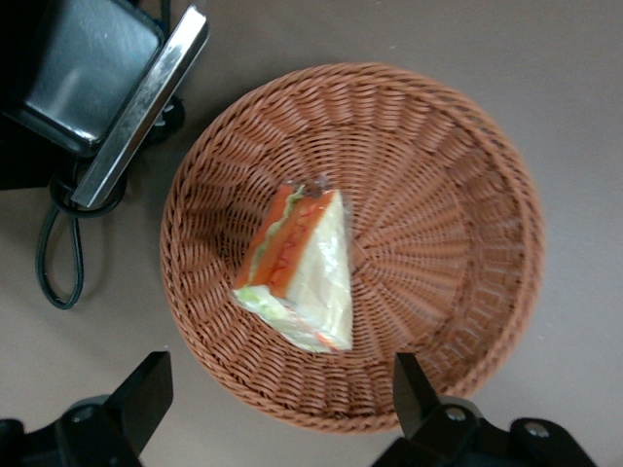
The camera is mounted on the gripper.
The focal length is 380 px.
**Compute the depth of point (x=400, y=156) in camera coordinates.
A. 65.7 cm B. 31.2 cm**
B

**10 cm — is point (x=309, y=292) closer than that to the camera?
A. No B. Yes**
A

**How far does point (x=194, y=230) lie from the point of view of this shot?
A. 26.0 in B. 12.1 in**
B

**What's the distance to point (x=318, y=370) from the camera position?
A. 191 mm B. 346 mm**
B

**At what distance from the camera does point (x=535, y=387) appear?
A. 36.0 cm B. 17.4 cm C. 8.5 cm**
A

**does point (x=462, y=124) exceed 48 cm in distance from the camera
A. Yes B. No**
B

